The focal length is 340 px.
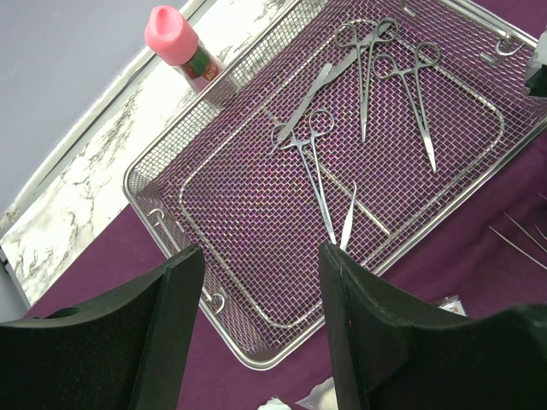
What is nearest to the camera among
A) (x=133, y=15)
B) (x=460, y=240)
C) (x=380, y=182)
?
(x=460, y=240)

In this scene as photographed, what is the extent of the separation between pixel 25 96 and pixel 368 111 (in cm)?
42.1

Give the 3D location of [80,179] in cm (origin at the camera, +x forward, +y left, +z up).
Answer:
(46.3, 27.3, 4.2)

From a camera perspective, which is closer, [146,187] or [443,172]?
[443,172]

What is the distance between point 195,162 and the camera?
40.7 centimetres

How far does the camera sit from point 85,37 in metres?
0.41

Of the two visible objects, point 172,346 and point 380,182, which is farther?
point 380,182

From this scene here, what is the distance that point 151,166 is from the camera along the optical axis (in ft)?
1.27

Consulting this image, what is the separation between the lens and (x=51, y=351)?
0.05 m

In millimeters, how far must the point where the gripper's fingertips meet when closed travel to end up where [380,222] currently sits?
211

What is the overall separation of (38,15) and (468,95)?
1.532 ft

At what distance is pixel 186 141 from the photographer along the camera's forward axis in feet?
1.30

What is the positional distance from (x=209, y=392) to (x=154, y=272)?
0.980 feet

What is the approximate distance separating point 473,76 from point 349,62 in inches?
4.93

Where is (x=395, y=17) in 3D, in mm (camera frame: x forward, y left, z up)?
(359, -128, 208)

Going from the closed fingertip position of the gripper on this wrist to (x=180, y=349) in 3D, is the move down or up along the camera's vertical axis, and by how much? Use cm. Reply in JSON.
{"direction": "down", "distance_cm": 2.9}

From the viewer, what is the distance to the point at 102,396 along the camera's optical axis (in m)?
0.07

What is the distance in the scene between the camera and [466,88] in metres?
0.33

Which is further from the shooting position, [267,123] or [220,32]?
[220,32]

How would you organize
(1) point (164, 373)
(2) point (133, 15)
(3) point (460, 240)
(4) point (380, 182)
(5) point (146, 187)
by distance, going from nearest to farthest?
(1) point (164, 373)
(3) point (460, 240)
(4) point (380, 182)
(5) point (146, 187)
(2) point (133, 15)

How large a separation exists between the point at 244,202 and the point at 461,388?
0.34m

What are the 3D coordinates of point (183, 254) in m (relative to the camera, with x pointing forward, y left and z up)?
(0.127, 0.035, -0.017)

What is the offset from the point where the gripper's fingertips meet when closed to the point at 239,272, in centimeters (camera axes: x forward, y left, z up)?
(21.9, 3.3, -5.1)

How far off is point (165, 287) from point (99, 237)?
0.39m

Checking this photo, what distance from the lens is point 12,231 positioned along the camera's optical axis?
0.48 m

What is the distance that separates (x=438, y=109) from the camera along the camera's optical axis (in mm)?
334

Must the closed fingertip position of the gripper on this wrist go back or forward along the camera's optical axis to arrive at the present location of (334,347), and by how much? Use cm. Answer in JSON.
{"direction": "back", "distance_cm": 3.5}
